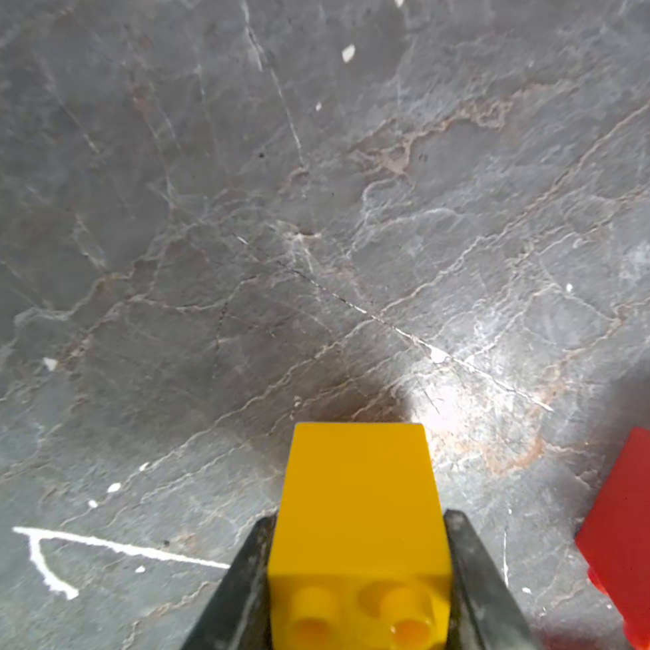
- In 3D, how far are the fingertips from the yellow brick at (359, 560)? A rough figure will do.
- Roughly 1 inch.
